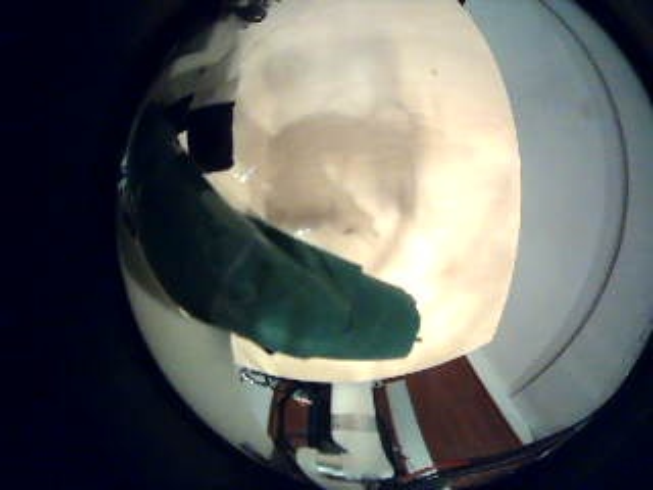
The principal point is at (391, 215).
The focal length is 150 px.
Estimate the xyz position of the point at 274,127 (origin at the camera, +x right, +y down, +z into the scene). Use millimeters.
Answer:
(-113, -84, 109)

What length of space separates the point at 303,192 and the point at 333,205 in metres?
0.03

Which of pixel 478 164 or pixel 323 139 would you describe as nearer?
pixel 323 139

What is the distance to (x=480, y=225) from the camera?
173mm

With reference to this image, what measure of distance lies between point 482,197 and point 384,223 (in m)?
0.12

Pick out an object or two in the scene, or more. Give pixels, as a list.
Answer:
- green wrap [266,276]

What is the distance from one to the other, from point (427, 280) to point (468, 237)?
0.07m

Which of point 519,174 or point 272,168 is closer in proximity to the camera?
point 272,168

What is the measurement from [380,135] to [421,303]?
0.20 m

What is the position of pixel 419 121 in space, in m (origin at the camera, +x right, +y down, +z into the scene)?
(0.026, -0.092, 0.135)

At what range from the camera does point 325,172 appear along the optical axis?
12.7 centimetres

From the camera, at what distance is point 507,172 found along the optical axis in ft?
0.56

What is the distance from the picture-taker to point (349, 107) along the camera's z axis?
0.12 metres

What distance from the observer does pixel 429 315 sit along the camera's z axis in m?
0.19

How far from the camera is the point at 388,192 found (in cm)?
14.3

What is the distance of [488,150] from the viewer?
158 millimetres

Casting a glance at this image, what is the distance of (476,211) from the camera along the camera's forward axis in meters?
0.17

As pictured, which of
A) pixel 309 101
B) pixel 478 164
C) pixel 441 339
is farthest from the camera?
pixel 441 339
